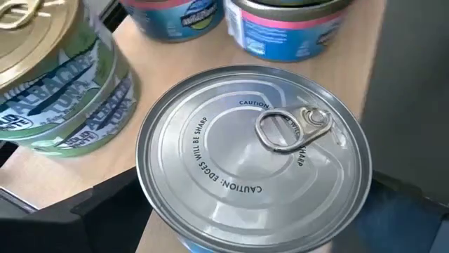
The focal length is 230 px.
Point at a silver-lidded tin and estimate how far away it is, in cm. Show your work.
Location: (253, 175)
Edge pixels: (137, 159), (370, 159)
Span in the image = 370 − 137 = 233 px
Physical span ≈ 8.2 cm
Distance from the camera = focal length × physical span / span in the image = 230 × 8.2 / 233 = 8.1 cm
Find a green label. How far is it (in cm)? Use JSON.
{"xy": [48, 83], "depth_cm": 9.7}
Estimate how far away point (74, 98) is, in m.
0.11
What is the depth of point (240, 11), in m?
0.13
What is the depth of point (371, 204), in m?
0.08
